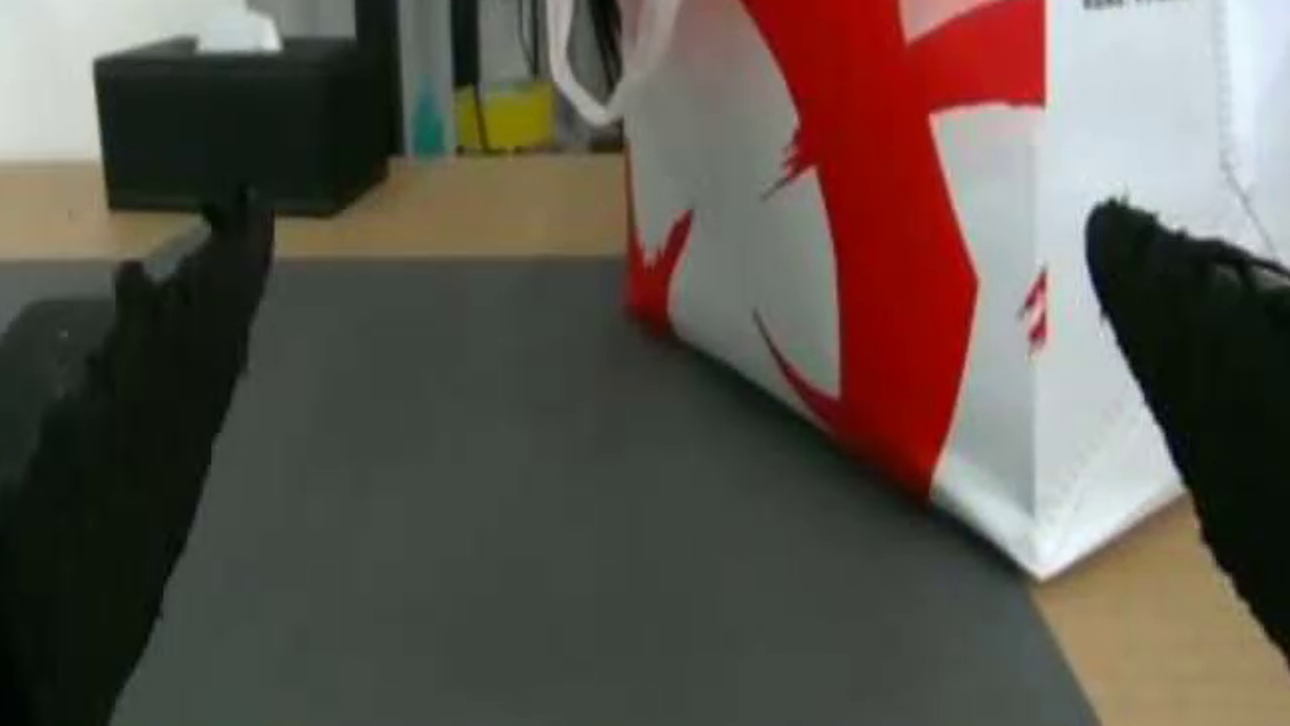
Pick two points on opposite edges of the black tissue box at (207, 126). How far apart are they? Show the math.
True span ≈ 22.6 cm
Edges: (100, 126), (387, 126)
Span in the image = 387 − 100 = 287 px
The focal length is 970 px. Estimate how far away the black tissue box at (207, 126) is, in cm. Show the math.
Distance from the camera = focal length × true span ÷ span in the image = 970 × 22.6 ÷ 287 = 76.4 cm
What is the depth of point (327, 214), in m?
0.753
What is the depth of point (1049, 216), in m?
0.335
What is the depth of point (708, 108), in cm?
41.7
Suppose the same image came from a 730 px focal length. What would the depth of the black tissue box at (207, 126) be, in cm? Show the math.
Distance from the camera = focal length × true span ÷ span in the image = 730 × 22.6 ÷ 287 = 57.5 cm
